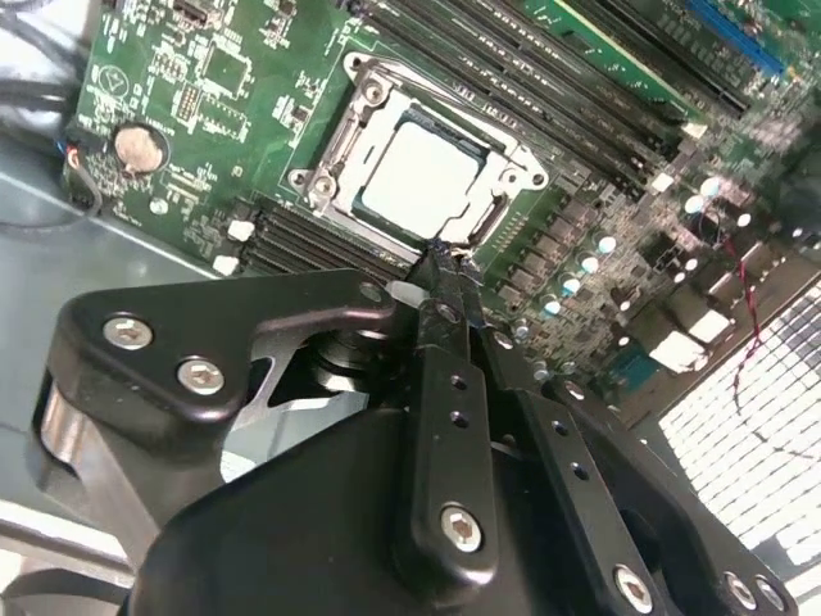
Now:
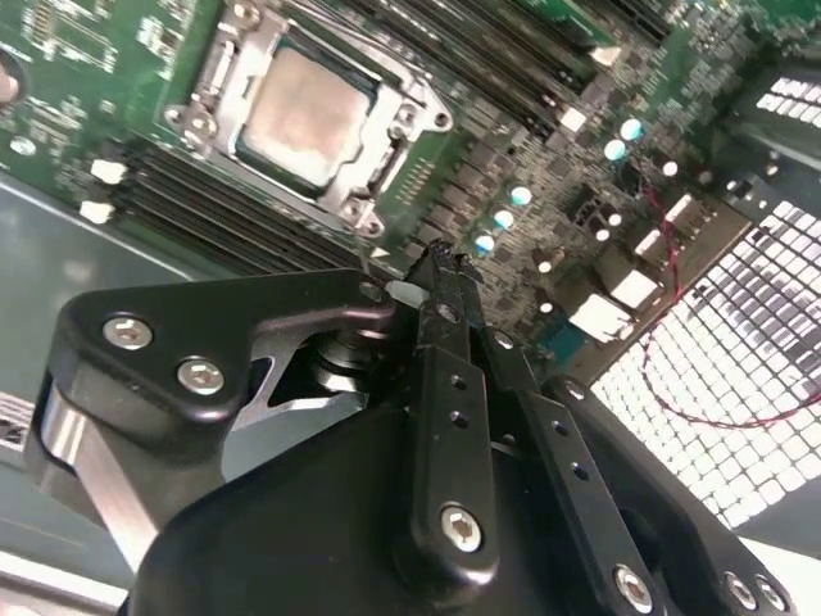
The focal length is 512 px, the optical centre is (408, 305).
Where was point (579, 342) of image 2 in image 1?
[651, 370]
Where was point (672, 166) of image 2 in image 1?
[746, 218]
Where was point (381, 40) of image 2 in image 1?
[490, 113]
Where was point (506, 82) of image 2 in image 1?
[597, 147]
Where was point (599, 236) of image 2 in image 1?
[676, 279]
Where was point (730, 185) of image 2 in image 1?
[796, 233]
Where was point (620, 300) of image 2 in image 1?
[693, 335]
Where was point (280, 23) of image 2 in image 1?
[403, 101]
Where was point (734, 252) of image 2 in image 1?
[806, 296]
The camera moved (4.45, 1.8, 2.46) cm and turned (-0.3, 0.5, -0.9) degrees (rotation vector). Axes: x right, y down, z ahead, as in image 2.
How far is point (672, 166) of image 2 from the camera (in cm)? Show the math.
In image 1: (746, 218)
Lens distortion: small
Corrected for the turn = (746, 218) rotated by (0.3, -0.5, 0.9) degrees = (741, 221)
Parallax in x = 741 - 672 = 69 px
Pixels from centre = 741 - 408 = 333 px
Depth = (focal length * move right - pixels from centre * move ahead) / parallax = (512 * 4.45 - 333 * 2.46) / 69 = (2278.4 - 819.18) / 69 = 1459.22 / 69 = 21.1 cm
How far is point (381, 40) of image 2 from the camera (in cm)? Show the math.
In image 1: (490, 113)
Lens distortion: small
Corrected for the turn = (490, 113) rotated by (0.3, -0.5, 0.9) degrees = (489, 111)
Parallax in x = 489 - 381 = 108 px
Pixels from centre = 489 - 408 = 81 px
Depth = (focal length * move right - pixels from centre * move ahead) / parallax = (512 * 4.45 - 81 * 2.46) / 108 = (2278.4 - 199.26) / 108 = 2079.14 / 108 = 19.3 cm
